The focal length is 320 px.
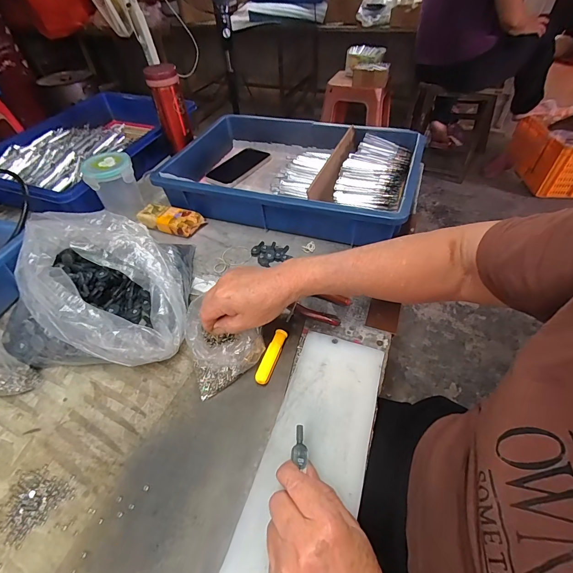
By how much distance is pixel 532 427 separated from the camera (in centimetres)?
21.9

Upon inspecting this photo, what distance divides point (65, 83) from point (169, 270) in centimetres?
211.4

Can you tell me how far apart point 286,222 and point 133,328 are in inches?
10.95

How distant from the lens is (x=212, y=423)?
0.344 meters

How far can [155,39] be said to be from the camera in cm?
167.6

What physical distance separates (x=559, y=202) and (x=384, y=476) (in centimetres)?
167.0

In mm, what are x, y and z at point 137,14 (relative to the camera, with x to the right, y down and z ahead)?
(-670, -1226, 1454)

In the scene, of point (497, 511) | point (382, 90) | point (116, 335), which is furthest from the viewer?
point (382, 90)

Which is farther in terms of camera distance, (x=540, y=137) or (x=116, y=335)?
(x=540, y=137)

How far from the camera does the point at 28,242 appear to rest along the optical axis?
0.390 m

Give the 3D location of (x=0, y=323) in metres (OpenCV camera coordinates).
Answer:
(-0.392, 0.051, 0.442)

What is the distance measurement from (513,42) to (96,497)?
1710 mm

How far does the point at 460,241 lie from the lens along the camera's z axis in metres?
0.317

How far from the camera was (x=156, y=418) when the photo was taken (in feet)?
1.144

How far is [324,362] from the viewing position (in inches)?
14.68

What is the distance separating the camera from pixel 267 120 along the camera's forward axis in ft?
2.244

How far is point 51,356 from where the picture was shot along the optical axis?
373 mm

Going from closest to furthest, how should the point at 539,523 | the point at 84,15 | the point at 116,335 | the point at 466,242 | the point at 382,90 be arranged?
1. the point at 539,523
2. the point at 466,242
3. the point at 116,335
4. the point at 382,90
5. the point at 84,15

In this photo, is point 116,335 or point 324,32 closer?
point 116,335

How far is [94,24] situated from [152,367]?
7.163 feet

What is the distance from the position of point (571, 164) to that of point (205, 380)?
1.700 meters

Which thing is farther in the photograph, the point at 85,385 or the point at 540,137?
the point at 540,137

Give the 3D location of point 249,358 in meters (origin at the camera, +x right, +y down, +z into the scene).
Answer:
(-0.041, 0.080, 0.361)
